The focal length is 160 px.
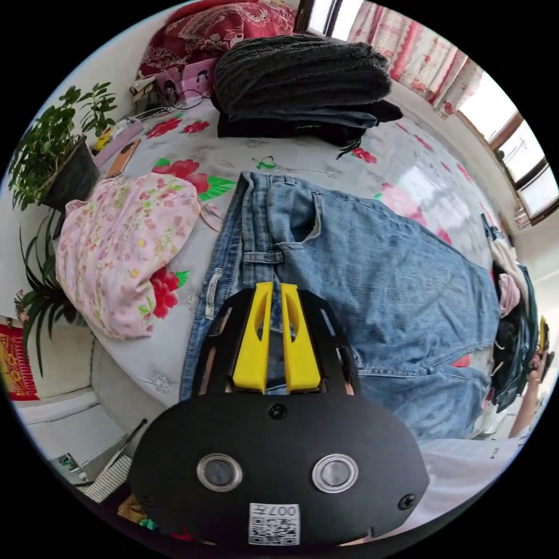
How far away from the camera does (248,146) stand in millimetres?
344

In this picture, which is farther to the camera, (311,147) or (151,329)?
(311,147)

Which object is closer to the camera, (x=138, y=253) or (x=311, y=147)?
(x=138, y=253)

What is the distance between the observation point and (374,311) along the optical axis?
24.2cm

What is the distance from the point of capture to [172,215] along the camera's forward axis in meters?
0.225

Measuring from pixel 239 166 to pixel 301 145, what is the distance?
20.0 cm

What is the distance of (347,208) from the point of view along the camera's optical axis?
0.281m

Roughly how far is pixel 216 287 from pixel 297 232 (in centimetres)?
16.3

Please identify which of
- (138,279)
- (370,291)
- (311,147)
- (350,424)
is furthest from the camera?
(311,147)

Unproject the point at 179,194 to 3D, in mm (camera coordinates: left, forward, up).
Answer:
(179, 228, 157)

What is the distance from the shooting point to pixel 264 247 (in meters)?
0.254

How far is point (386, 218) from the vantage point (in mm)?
303

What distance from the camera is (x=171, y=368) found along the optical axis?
0.224 m

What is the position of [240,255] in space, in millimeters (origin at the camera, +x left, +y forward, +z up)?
(68, 263, 47)

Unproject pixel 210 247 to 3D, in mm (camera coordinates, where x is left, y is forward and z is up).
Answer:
(130, 279, 68)

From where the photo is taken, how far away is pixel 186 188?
0.237 m

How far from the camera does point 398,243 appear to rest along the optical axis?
11.46 inches

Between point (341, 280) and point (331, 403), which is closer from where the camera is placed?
point (331, 403)

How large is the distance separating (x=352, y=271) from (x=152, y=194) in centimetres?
37.7

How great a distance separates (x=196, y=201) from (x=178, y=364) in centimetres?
28.8

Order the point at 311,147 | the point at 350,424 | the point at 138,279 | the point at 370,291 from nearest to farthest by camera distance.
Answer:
the point at 350,424
the point at 138,279
the point at 370,291
the point at 311,147

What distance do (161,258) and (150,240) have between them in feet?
0.112

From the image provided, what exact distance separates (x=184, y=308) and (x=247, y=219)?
186 millimetres
